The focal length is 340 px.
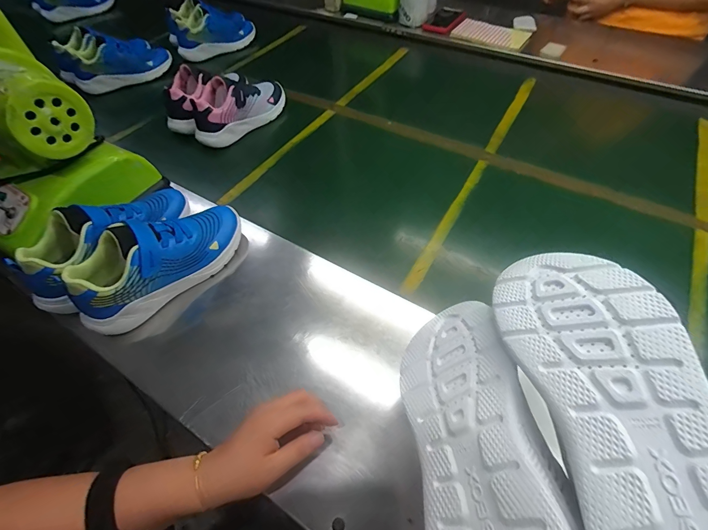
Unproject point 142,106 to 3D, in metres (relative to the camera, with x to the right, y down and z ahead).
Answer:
(-0.505, -0.379, 0.821)

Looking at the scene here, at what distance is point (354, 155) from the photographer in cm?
124.5

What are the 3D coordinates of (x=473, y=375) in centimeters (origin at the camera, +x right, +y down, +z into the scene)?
(8.8, 8.1, 25.2)

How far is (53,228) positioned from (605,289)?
594 mm

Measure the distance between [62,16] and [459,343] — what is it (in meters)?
1.646

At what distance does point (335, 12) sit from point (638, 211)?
938 millimetres

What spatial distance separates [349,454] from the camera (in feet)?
1.163

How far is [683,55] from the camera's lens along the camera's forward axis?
0.934 m

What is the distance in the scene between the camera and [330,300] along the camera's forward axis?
1055 mm

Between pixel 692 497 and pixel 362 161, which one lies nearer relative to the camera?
pixel 692 497

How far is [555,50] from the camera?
0.826 meters

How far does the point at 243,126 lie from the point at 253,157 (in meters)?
0.082

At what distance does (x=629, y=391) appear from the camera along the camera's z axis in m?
0.186

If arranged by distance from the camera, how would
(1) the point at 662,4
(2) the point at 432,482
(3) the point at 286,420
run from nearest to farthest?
(2) the point at 432,482, (3) the point at 286,420, (1) the point at 662,4

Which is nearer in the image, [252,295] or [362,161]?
[252,295]

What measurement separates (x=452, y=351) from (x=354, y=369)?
30.03 inches

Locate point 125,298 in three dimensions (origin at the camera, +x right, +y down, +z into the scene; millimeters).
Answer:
(-273, 40, 411)

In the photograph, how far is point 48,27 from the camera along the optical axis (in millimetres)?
1176

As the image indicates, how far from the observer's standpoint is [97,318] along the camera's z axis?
0.416 meters

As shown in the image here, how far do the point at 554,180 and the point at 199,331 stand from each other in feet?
3.008

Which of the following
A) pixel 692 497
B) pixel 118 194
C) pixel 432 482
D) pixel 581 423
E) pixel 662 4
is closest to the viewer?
pixel 692 497

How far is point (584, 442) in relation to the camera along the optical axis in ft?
0.602

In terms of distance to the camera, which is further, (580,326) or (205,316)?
(205,316)
